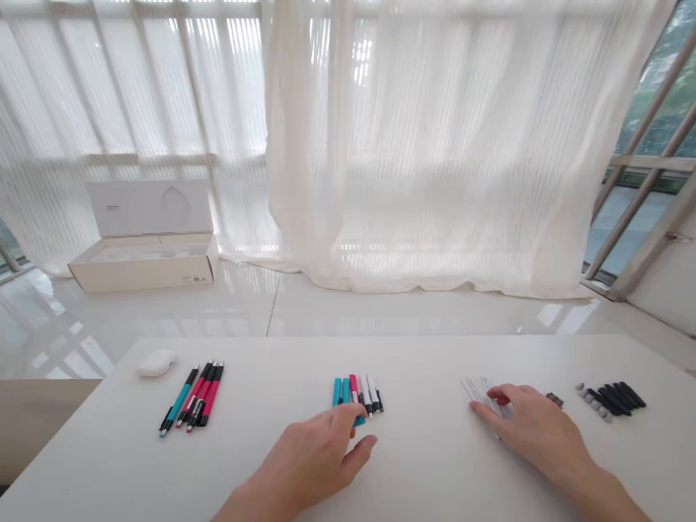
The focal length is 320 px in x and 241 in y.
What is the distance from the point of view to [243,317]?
1.293 meters

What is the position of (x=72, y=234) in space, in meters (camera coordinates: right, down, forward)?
(-0.877, -0.114, 0.929)

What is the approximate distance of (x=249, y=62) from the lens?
0.793 meters

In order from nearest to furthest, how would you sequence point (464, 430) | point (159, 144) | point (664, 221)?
1. point (464, 430)
2. point (664, 221)
3. point (159, 144)

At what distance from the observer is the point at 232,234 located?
3.473ft

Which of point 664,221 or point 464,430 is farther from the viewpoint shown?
point 664,221

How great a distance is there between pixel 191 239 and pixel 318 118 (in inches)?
25.06

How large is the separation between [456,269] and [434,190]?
0.323 meters

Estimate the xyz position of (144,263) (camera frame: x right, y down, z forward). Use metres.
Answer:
(-0.555, 0.008, 0.811)

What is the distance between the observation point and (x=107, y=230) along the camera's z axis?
36.77 inches

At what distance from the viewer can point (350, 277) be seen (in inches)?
34.56

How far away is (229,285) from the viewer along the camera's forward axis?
4.004 feet

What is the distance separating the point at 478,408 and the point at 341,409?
0.677 ft

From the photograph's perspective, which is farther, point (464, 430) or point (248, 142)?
point (248, 142)

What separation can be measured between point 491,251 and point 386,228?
33.2cm

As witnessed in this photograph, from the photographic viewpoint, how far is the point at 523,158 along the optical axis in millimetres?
935

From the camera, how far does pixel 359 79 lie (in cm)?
79.5

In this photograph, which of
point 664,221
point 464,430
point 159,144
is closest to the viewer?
point 464,430

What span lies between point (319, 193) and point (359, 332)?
75.3 cm

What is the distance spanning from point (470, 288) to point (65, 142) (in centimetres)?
127.5

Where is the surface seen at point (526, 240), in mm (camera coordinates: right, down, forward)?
(524, -78, 1000)

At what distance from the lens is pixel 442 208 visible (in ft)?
3.192

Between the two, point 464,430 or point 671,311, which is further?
point 671,311
